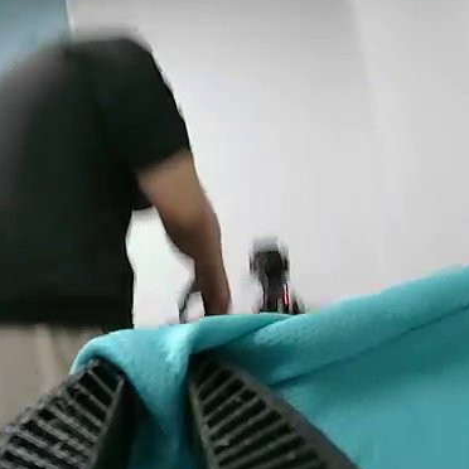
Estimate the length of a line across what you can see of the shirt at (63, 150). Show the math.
Physical size: about 38.8 cm
Edge pixels: (8, 323), (100, 39)
Size in pixels = sqrt((100 - 8)^2 + (323 - 39)^2) = 299 px
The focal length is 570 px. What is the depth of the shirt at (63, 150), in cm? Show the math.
Distance = focal length * physical size / size in pixels = 570 * 38.8 / 299 = 74.0 cm
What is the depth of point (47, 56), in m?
0.756
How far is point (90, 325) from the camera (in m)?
0.724
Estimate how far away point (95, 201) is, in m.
0.750
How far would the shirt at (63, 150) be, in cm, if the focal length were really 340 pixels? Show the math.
Distance = focal length * physical size / size in pixels = 340 * 38.8 / 299 = 44.1 cm
